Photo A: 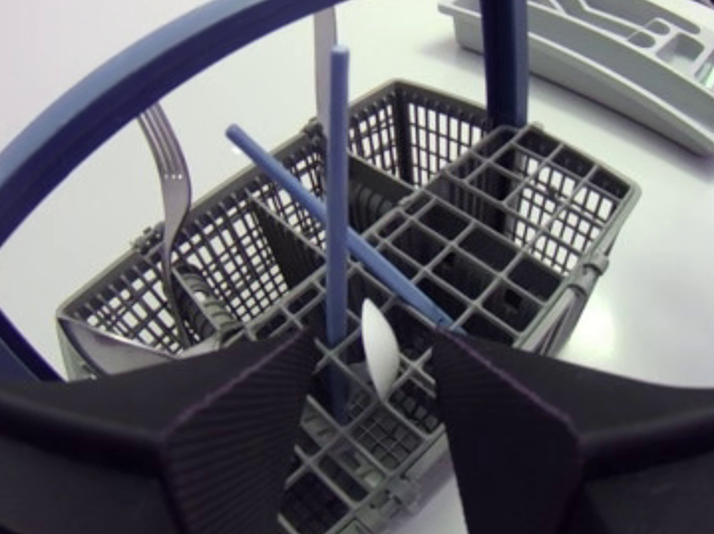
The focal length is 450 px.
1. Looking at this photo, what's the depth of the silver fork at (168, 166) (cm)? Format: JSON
{"result_cm": 17.6}
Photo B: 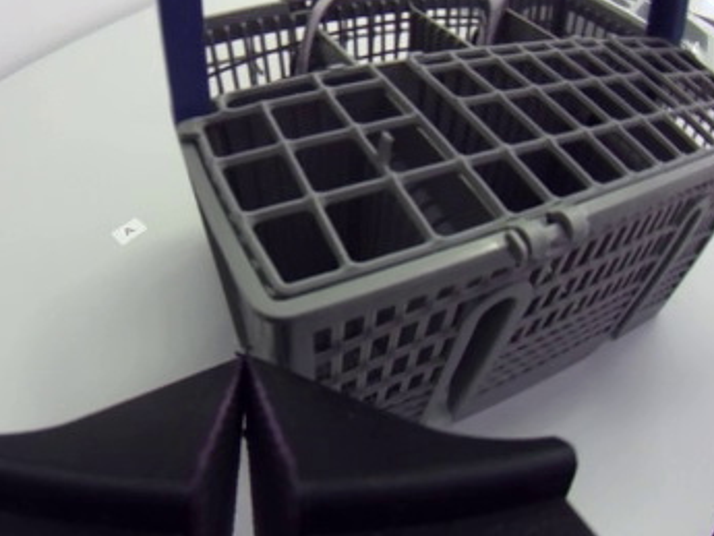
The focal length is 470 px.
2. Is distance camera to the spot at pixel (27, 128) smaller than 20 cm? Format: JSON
{"result": false}
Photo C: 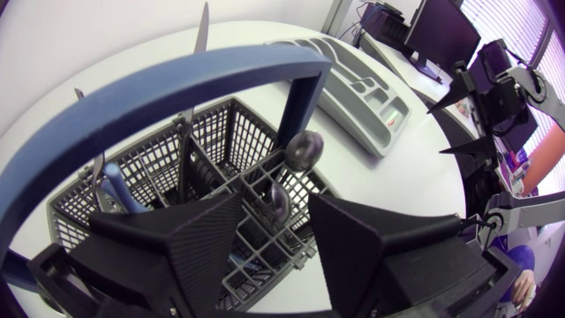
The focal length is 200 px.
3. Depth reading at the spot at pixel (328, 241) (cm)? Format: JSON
{"result_cm": 7.5}
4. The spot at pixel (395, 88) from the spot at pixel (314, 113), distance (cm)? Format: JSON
{"result_cm": 43.6}
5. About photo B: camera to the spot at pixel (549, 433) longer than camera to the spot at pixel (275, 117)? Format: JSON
{"result": true}
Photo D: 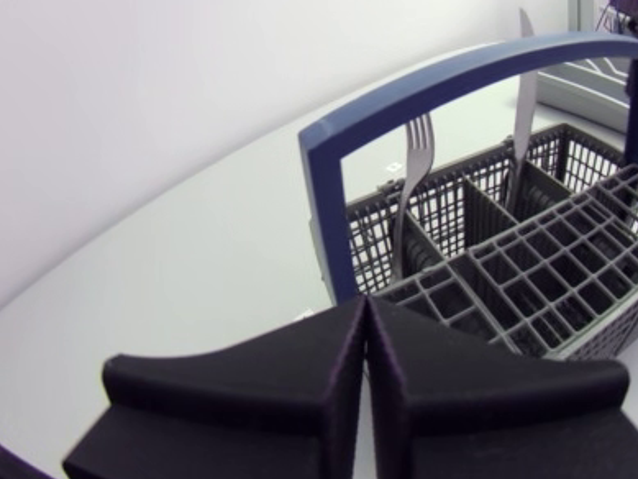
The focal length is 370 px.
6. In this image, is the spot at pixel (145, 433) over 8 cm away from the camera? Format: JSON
{"result": false}
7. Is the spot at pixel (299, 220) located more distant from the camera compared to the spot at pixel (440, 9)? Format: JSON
{"result": false}
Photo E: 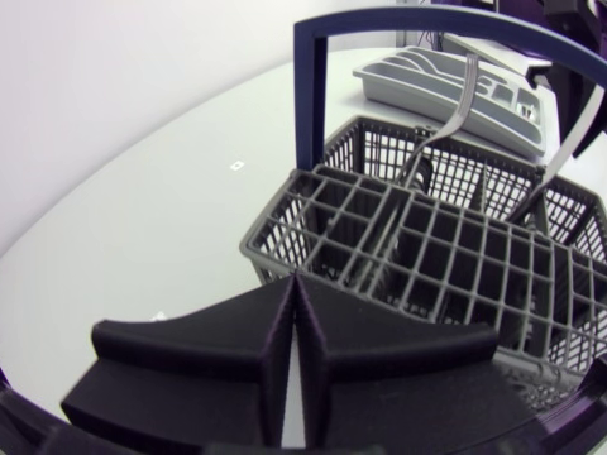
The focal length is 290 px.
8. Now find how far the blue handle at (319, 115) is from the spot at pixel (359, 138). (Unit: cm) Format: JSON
{"result_cm": 8.9}
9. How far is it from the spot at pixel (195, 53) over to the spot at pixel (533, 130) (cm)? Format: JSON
{"result_cm": 68.2}
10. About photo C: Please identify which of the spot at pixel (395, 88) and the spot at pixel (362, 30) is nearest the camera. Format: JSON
{"result": "spot at pixel (395, 88)"}
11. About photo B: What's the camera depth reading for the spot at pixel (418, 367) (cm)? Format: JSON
{"result_cm": 13.6}
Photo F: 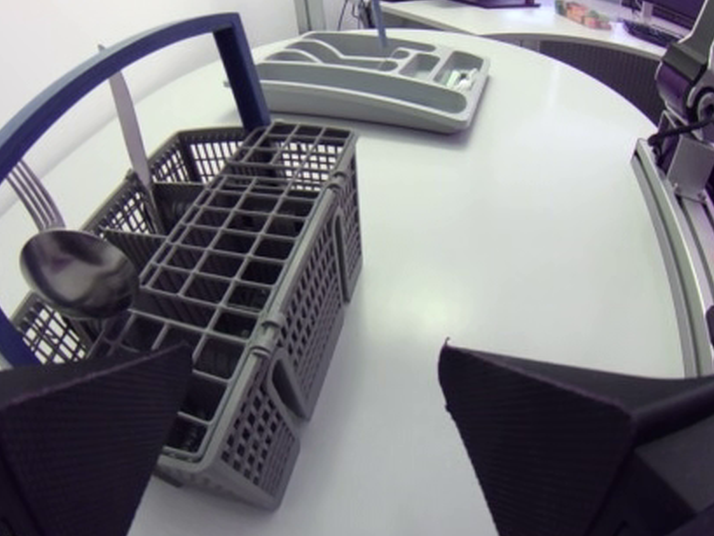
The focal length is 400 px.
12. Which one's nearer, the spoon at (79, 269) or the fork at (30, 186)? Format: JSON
{"result": "spoon"}
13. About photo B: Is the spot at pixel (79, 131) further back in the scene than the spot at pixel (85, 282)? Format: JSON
{"result": true}
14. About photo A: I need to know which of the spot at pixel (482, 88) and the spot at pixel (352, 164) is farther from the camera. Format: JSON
{"result": "spot at pixel (482, 88)"}
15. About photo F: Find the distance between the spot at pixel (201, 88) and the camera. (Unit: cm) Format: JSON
{"result_cm": 66.7}
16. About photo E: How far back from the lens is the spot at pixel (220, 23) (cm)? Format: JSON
{"result_cm": 51.1}
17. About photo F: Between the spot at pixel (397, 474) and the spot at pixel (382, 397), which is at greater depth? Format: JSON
{"result": "spot at pixel (382, 397)"}
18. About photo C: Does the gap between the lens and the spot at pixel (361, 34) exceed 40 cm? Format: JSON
{"result": true}
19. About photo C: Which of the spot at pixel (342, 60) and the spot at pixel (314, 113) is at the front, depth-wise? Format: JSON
{"result": "spot at pixel (314, 113)"}
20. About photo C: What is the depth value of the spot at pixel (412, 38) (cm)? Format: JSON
{"result_cm": 78.4}
